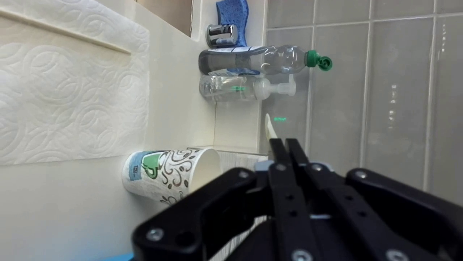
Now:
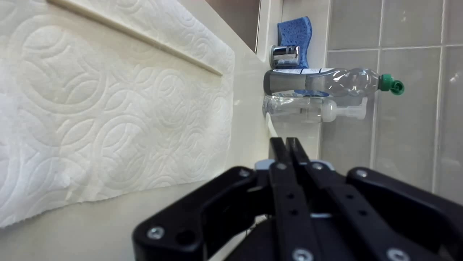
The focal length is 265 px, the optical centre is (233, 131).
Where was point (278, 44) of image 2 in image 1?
[218, 23]
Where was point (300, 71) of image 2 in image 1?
[232, 49]
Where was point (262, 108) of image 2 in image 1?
[199, 87]
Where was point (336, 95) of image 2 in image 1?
[268, 73]
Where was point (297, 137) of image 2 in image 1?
[239, 116]
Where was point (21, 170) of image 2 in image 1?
out of view
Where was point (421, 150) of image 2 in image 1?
[351, 124]
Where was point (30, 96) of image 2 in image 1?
out of view
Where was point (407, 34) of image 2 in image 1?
[338, 11]
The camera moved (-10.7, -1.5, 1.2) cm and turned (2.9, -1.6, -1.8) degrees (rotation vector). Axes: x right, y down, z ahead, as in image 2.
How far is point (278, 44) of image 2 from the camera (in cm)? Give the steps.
Same point in image 1: (218, 23)
Lens distortion: small
With the camera's turn undone = (218, 23) rotated by (-2.9, 1.6, 1.8) degrees = (229, 38)
Parallax in x = 229 - 278 = -49 px
Pixels from centre = 229 - 233 = -4 px
Depth = (focal length * move right - pixels from centre * move ahead) / parallax = (265 * (-10.7) - (-4) * 1.2) / (-49) = (-2835.5 - (-4.8)) / (-49) = -2830.7 / (-49) = 57.8 cm
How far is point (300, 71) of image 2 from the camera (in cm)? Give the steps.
Same point in image 1: (232, 49)
Lens distortion: small
With the camera's turn undone = (232, 49) rotated by (-2.9, 1.6, 1.8) degrees = (242, 64)
Parallax in x = 242 - 300 = -58 px
Pixels from centre = 242 - 233 = 9 px
Depth = (focal length * move right - pixels from centre * move ahead) / parallax = (265 * (-10.7) - 9 * 1.2) / (-58) = (-2835.5 - 10.8) / (-58) = -2846.3 / (-58) = 49.1 cm
